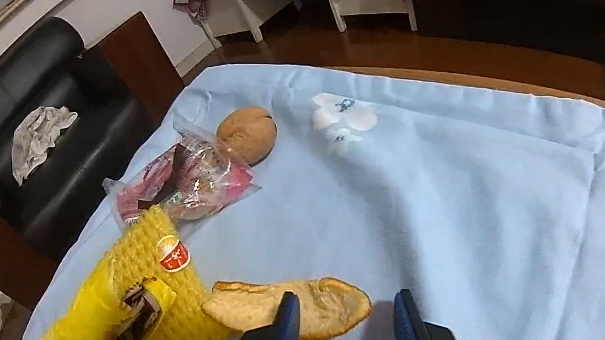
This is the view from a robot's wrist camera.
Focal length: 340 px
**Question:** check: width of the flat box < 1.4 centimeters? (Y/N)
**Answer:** I'd need a view that shows the flat box, and this one doesn't.

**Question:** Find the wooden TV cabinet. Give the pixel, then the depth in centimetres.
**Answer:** I can't tell, because I don't see any wooden TV cabinet.

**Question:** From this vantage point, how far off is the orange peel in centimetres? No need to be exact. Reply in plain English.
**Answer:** I'd say 13 centimeters.

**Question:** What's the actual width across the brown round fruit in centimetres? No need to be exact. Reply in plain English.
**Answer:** Somewhere near 3 centimeters.

